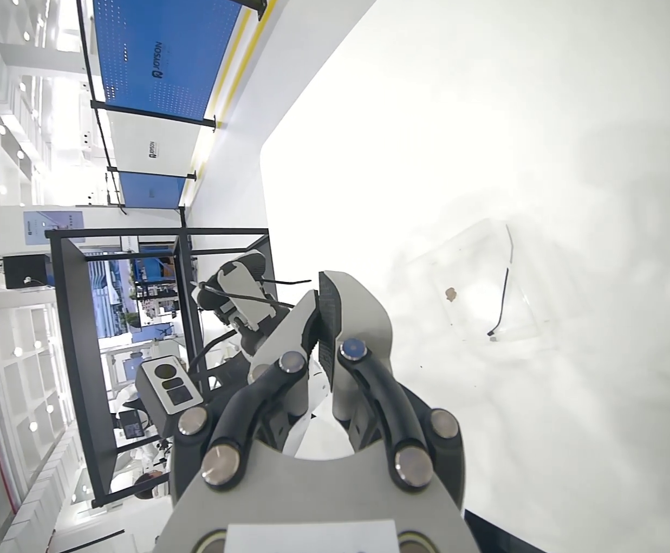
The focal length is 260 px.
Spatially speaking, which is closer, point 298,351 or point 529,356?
point 298,351

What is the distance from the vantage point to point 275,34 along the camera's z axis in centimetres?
167.5

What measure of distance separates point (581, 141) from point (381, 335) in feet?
0.704

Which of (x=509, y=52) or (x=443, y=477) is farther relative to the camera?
(x=509, y=52)

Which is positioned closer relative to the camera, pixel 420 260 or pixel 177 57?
pixel 420 260

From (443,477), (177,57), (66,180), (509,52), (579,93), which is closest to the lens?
(443,477)

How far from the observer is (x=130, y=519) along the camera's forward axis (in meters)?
2.697

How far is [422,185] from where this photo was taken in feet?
0.927

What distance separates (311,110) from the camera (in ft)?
1.443

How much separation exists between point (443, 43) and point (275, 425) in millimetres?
348

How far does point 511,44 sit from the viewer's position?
0.643ft

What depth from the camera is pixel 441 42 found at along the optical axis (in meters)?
0.243

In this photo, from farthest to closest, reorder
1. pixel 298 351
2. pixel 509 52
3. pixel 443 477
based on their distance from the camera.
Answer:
pixel 509 52, pixel 298 351, pixel 443 477

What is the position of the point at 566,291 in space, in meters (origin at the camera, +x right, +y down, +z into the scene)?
(0.178, 0.012, 0.192)

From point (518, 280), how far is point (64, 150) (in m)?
4.877

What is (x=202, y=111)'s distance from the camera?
2.245 metres

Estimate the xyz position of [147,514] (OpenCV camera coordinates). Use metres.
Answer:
(-2.212, 2.811, 2.790)

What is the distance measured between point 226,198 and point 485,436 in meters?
2.856

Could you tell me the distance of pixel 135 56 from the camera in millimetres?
1621

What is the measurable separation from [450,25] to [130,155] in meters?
3.525

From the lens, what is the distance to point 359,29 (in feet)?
1.075

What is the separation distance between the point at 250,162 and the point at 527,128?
2.268m

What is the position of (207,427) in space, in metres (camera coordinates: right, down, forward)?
(-0.034, 0.041, 0.068)
